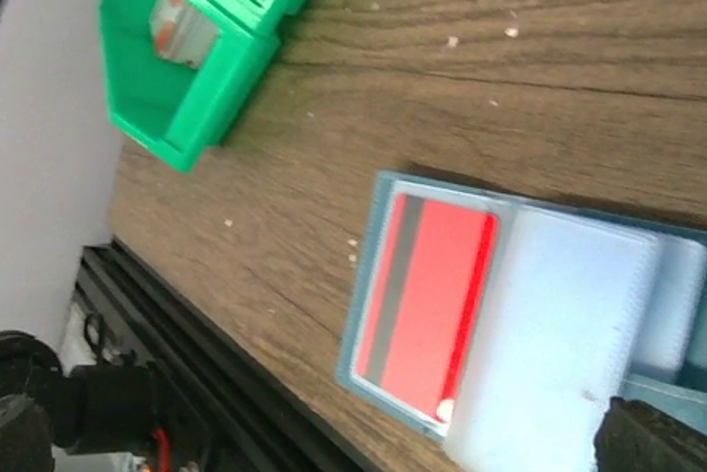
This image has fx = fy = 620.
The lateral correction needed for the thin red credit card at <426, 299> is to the right.
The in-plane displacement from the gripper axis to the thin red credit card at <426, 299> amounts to 4.3 centimeters to the right and 6.9 centimeters down.
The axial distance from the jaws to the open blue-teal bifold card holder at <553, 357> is 8.8 centimeters.
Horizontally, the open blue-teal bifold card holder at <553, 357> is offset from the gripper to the right.
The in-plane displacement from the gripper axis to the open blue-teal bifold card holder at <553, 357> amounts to 7.4 centimeters to the right and 5.4 centimeters down.
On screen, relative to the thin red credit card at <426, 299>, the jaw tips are lower.
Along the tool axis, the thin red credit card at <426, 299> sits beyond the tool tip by 14.6 centimeters.
